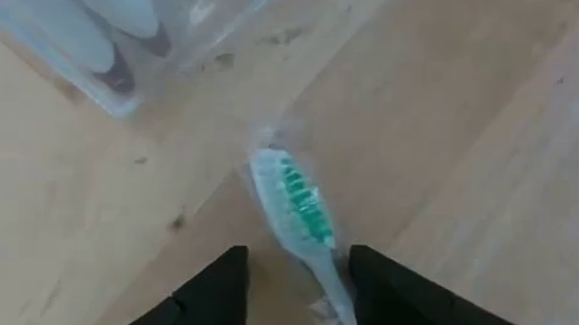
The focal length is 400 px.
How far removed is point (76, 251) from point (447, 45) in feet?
0.390

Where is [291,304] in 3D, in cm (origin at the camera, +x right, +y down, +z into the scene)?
(0.0, 3.8, 10.4)

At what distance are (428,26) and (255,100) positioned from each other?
55 millimetres

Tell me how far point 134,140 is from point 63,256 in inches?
1.43

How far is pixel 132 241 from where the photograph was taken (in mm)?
103

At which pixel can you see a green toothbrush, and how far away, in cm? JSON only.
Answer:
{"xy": [296, 204], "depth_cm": 10.5}

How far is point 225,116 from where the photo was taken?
11.2 centimetres

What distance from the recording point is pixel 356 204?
4.35 inches

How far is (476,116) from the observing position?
0.118m

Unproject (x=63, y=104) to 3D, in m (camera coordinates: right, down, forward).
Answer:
(-0.063, -0.016, 0.108)

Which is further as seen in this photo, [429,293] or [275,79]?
[275,79]

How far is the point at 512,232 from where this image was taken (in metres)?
0.113

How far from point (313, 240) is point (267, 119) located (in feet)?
0.117

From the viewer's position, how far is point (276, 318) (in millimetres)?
103

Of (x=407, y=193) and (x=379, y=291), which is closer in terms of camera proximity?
(x=379, y=291)

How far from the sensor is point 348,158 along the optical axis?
11.3 cm

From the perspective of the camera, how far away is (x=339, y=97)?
116mm

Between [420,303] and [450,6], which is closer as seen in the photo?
[420,303]
